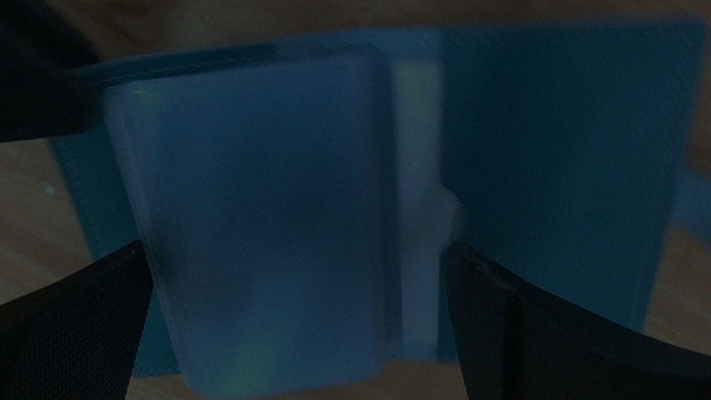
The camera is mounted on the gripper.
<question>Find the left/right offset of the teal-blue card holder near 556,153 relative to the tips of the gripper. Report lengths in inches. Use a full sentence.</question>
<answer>Laterally, the teal-blue card holder near 556,153 lies away from the gripper tips by 2.7 in right.</answer>
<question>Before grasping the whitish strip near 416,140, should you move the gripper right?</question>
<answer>yes</answer>
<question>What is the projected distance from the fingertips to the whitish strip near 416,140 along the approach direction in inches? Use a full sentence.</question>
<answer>Counting only the direction the gripper points, the whitish strip near 416,140 is ahead of the jaw tips by 0.7 in.</answer>
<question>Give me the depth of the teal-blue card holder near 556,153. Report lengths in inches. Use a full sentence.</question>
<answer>From where the picture was taken, the teal-blue card holder near 556,153 is about 5.6 in away.</answer>
